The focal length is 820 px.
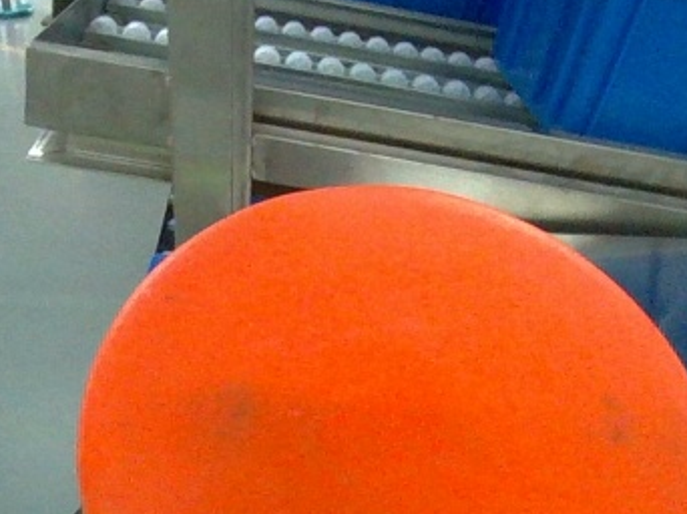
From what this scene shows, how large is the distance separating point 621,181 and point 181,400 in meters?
0.753

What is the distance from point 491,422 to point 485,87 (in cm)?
94.7

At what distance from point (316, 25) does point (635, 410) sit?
1089 mm

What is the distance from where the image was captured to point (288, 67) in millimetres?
903

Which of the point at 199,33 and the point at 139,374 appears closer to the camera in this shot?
the point at 139,374

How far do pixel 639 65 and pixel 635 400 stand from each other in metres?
0.767

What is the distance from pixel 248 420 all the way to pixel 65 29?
0.809 m

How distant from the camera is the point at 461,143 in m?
0.741

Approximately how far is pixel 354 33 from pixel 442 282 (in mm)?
1072

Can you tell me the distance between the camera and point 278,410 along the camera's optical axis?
0.201 feet

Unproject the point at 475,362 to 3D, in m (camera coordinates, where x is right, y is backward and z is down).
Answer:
(0.010, -0.064, 0.008)

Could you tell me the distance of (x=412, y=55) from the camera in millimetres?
1082

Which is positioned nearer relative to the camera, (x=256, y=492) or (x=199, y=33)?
(x=256, y=492)

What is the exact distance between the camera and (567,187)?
0.731m

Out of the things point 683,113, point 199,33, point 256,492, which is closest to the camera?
point 256,492

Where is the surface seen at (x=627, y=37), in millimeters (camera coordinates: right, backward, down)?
(247, -758, -192)

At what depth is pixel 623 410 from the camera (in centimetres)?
6.5

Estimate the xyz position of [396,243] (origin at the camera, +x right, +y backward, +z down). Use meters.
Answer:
(0.004, -0.067, -0.001)

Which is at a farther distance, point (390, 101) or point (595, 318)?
point (390, 101)

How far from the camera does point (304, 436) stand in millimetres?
61

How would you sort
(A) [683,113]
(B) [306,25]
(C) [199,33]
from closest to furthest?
(C) [199,33] < (A) [683,113] < (B) [306,25]

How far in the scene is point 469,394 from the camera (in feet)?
0.208

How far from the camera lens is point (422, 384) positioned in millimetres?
63
